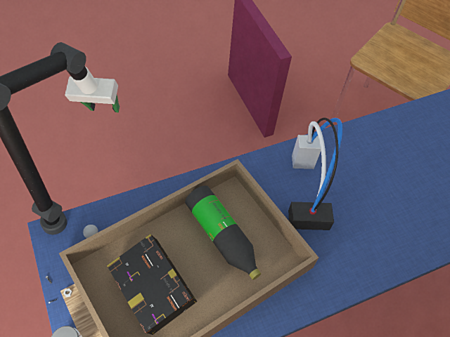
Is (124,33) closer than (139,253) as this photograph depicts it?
No

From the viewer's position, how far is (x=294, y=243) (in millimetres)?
1407

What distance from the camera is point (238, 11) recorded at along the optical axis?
236.5 cm

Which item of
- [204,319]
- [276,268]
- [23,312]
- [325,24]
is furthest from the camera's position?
[325,24]

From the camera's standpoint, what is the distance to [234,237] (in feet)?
4.40

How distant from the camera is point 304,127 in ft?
8.59

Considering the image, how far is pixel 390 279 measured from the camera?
4.581ft

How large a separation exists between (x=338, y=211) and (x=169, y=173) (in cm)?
109.6

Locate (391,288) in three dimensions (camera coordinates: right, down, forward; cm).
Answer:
(48.8, 35.0, 138.9)

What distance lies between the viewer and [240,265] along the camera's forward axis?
1.33 m

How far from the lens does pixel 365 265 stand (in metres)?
1.42

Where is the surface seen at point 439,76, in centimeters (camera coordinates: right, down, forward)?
(101.6, -43.7, 224.8)

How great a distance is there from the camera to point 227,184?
1.54m

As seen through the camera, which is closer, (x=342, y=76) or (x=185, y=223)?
(x=185, y=223)

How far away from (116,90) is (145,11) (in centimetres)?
198.9

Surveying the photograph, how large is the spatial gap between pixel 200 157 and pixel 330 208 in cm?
112.3

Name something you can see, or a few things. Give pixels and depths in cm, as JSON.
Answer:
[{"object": "ball", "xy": [90, 231], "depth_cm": 138.0}, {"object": "box", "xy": [151, 284], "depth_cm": 126.0}]

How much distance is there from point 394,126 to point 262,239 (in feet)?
2.26
